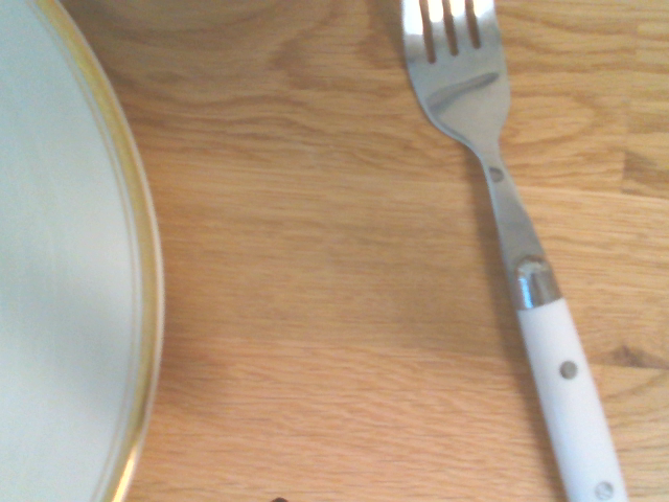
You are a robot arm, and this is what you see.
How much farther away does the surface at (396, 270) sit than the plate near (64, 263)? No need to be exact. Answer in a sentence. The surface at (396, 270) sits 29 mm further back.
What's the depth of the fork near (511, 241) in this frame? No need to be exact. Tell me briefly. 177 mm.
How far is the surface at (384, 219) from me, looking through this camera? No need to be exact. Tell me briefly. About 180 mm.
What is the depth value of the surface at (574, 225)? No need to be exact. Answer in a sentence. The depth is 183 mm.
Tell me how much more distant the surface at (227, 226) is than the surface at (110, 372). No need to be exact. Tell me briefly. Estimated 25 mm.
